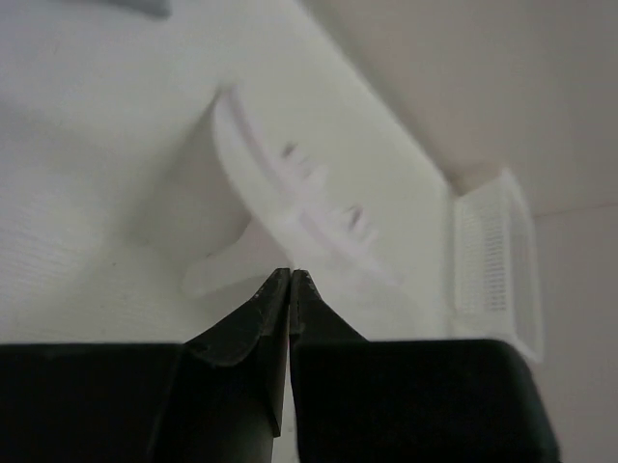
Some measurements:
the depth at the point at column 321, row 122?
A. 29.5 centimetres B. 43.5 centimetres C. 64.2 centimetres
B.
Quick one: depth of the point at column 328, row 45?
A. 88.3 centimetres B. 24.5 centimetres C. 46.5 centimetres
C.
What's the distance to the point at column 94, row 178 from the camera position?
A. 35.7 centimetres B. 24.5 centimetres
B.
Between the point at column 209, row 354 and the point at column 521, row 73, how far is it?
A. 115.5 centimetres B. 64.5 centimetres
B.
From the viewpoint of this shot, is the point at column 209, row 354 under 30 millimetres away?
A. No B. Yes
A.
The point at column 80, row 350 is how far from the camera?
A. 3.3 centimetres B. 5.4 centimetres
A.
